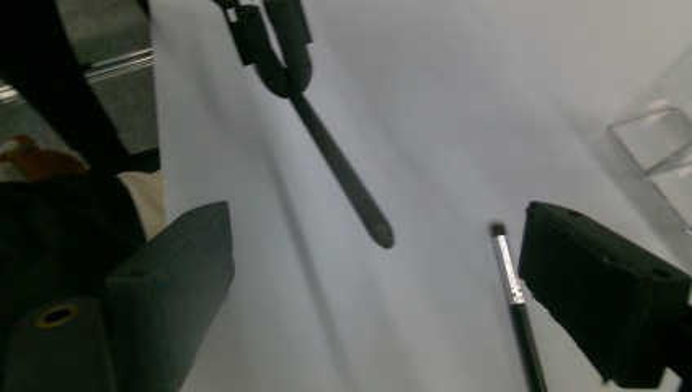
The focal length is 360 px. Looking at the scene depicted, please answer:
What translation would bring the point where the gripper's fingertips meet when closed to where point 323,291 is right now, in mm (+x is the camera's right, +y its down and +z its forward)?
(-22, 51, 98)

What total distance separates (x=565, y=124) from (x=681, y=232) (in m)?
0.095

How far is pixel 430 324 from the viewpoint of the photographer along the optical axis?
20.0 centimetres

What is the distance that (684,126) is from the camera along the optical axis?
0.201 meters

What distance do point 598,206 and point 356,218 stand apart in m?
0.155

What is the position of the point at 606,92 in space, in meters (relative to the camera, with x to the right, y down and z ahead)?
(0.197, -0.077, 0.265)

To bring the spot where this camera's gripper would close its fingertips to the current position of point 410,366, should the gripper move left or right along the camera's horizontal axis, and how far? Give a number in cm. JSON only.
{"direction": "right", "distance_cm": 2.6}

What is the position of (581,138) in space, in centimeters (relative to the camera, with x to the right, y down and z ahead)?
(16.7, -4.0, 24.9)

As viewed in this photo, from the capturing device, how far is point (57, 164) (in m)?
0.454

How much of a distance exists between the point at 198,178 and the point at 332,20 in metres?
0.182

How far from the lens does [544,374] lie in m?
0.186

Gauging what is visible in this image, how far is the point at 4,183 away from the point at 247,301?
28.2 cm

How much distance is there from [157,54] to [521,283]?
13.05 inches

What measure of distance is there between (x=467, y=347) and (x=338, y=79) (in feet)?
0.690

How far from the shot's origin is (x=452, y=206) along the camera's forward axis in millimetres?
231

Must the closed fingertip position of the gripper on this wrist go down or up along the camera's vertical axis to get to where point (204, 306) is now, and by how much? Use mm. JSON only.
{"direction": "down", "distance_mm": 18}

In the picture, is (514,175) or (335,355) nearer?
(335,355)

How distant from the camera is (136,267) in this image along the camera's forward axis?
6.4 centimetres

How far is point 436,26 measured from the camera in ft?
0.997

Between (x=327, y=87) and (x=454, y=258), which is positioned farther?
(x=327, y=87)

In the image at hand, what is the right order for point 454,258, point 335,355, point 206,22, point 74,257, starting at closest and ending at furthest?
point 335,355
point 454,258
point 74,257
point 206,22

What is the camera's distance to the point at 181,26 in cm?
32.0

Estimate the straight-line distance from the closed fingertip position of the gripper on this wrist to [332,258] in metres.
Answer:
0.113

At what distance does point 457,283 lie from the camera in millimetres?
209

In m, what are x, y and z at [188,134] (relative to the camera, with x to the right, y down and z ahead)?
(-0.118, -0.045, 0.266)

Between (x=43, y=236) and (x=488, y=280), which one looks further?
(x=43, y=236)

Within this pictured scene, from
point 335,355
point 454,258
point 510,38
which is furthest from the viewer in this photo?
point 510,38
